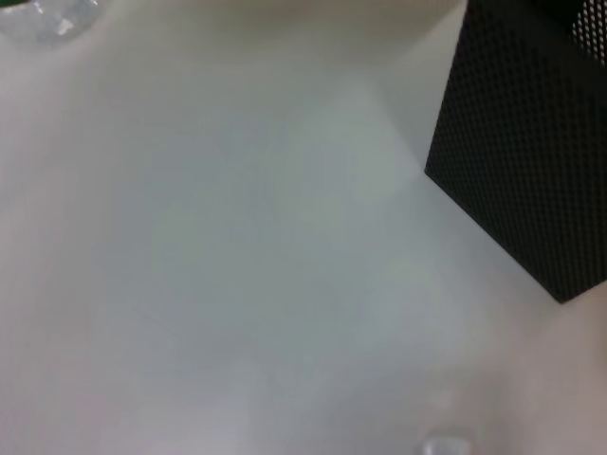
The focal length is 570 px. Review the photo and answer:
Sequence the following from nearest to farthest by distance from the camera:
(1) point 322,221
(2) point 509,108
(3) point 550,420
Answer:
(2) point 509,108 → (3) point 550,420 → (1) point 322,221

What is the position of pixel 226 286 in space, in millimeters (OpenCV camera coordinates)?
(-31, 22, 215)

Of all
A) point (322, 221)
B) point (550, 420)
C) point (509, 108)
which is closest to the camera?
point (509, 108)

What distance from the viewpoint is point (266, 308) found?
0.21 m

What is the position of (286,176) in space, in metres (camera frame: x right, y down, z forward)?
(-0.009, -0.021, 0.227)

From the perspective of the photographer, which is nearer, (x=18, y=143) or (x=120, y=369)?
(x=120, y=369)

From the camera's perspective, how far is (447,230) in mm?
215

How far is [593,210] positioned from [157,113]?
0.17 metres

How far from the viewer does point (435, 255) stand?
0.698 feet

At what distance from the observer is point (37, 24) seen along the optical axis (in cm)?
24.8

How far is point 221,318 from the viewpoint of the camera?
0.695ft

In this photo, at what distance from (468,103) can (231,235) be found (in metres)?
0.10

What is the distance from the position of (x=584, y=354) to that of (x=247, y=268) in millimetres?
122

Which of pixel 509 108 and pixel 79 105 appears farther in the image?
pixel 79 105

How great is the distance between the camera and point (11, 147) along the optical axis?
9.46 inches

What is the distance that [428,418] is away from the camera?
196 millimetres

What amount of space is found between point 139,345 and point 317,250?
0.07 m

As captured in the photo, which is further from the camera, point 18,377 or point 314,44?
point 314,44

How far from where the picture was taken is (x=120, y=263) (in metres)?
0.22

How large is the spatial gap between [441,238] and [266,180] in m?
0.07

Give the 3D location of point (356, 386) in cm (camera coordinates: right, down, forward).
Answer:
(1.6, 5.5, 20.1)

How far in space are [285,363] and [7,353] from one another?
104mm

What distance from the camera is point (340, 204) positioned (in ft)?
0.73
